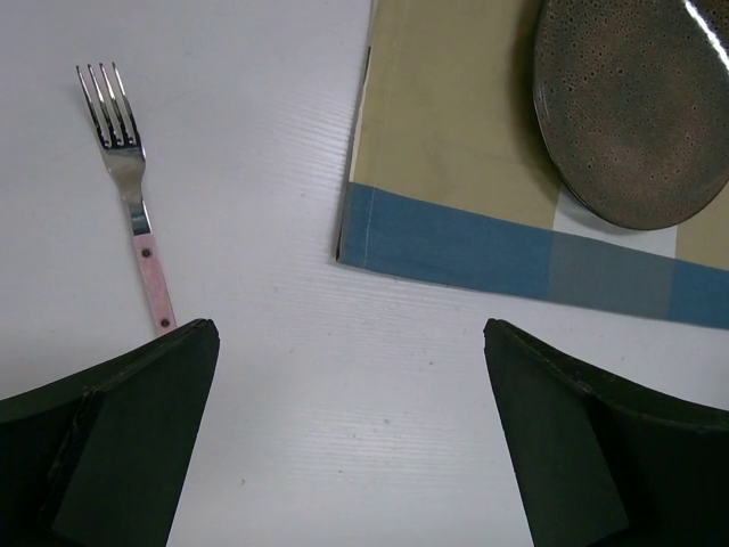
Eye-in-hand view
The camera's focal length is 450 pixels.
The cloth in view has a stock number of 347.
Compute the depth of the fork near x=129, y=194 in camera coordinates. [inches] Leave out the unit. -> 11.0
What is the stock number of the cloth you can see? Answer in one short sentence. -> The cloth's stock number is 347.
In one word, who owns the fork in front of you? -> Unknown
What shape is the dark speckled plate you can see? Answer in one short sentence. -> The plate has a rounded shape.
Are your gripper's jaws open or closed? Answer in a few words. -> They are open.
